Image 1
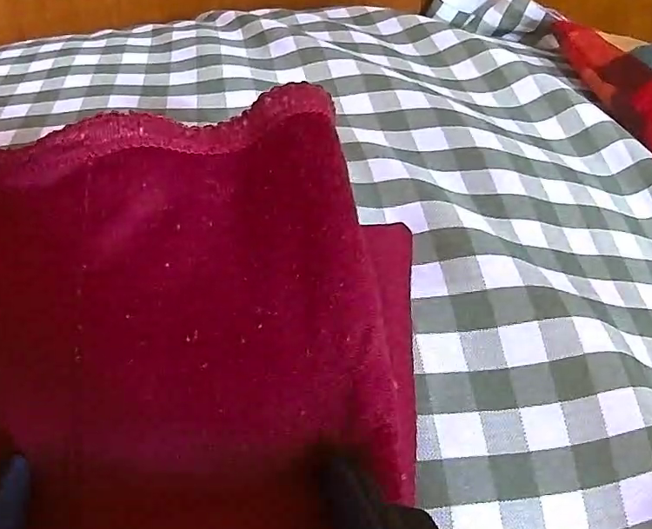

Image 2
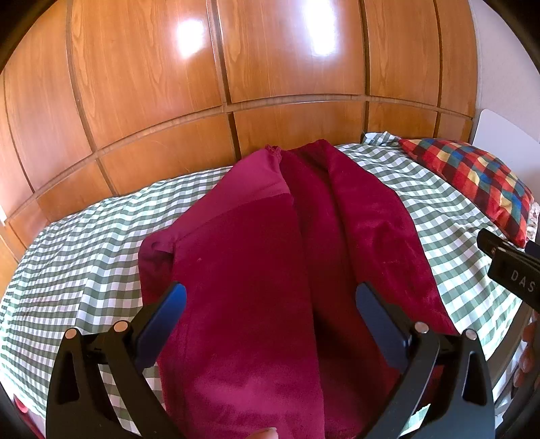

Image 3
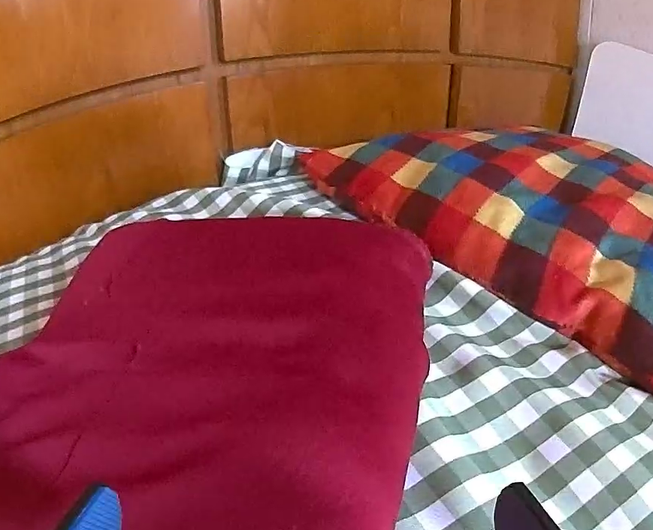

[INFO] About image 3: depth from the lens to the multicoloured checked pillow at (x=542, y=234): 333 mm
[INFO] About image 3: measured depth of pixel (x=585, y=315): 287 mm
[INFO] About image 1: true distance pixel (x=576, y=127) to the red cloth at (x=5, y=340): 288 mm
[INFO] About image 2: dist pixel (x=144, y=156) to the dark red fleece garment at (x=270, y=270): 479 mm
